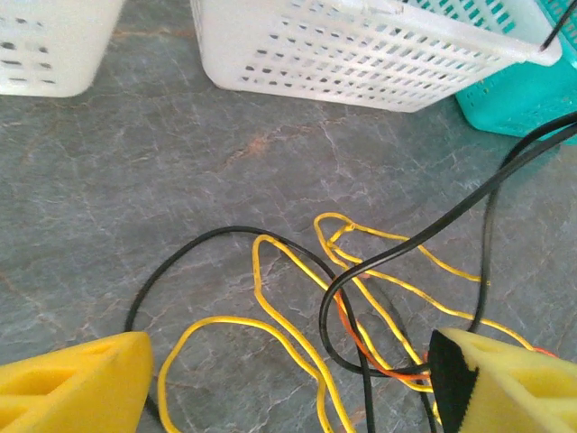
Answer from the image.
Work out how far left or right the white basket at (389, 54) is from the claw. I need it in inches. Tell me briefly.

Around 2.3 inches right.

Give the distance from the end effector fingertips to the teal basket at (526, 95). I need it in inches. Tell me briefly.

Close to 12.4 inches.

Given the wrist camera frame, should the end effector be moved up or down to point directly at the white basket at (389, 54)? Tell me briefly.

Should be up.

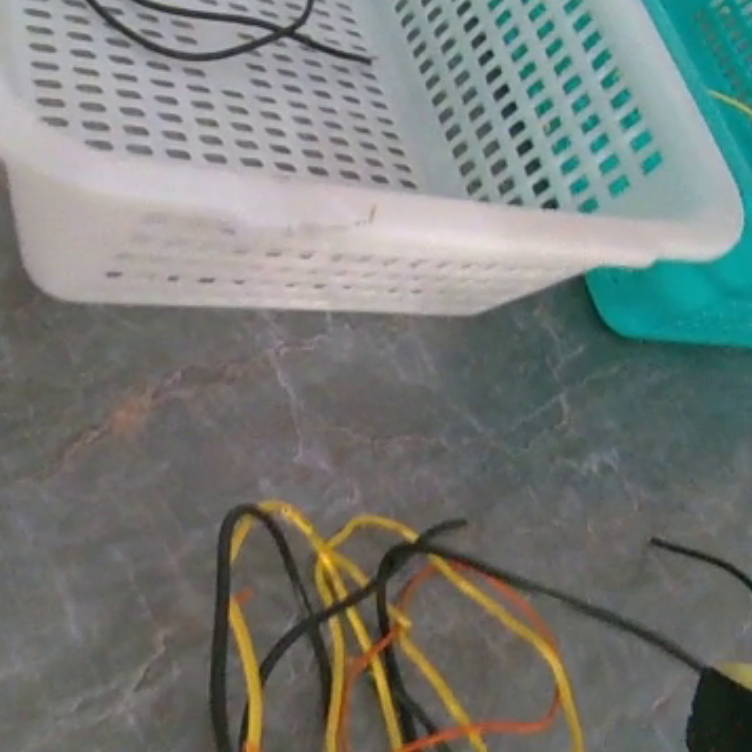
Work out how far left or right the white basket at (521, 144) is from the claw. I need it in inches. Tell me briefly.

Around 3.9 inches right.

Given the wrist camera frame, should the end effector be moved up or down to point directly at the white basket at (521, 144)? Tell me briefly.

Should be up.

